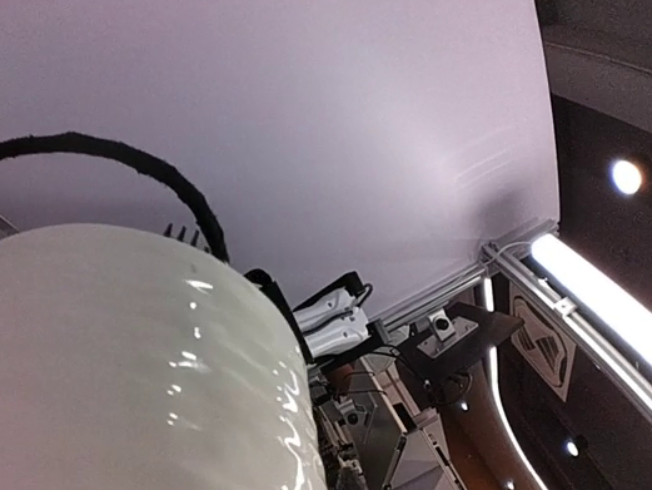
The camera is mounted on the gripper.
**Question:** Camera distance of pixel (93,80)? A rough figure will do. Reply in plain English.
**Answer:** Around 48 cm.

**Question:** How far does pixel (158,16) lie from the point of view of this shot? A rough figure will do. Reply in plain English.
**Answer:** The camera is 47 cm from pixel (158,16).

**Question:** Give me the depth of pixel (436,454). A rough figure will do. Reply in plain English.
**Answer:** 351 cm, roughly.

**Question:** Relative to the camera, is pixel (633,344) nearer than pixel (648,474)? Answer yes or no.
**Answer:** yes

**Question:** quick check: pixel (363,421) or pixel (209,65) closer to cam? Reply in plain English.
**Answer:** The closer one is pixel (209,65).

